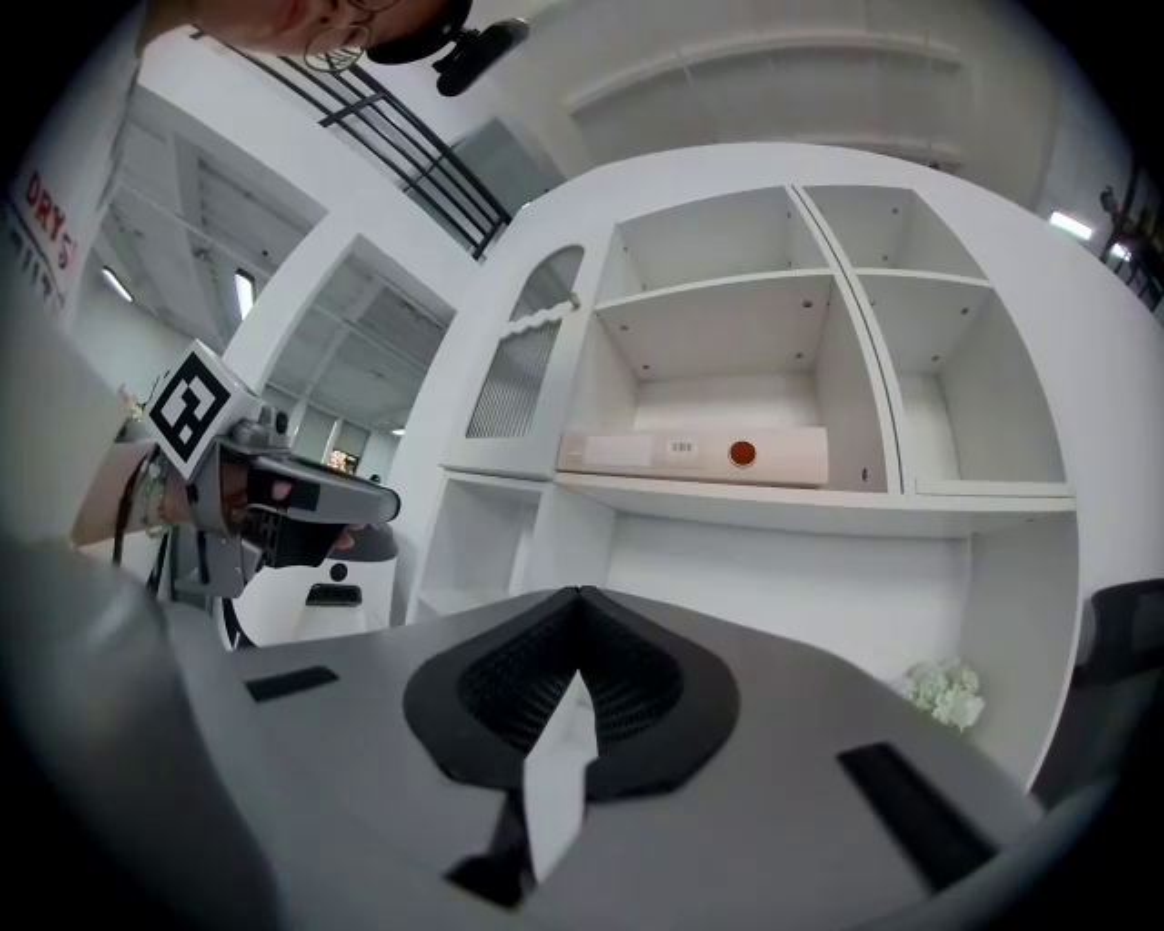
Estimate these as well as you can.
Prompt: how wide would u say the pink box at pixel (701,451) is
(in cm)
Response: 5.1cm

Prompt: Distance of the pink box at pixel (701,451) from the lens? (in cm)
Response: 27.6cm

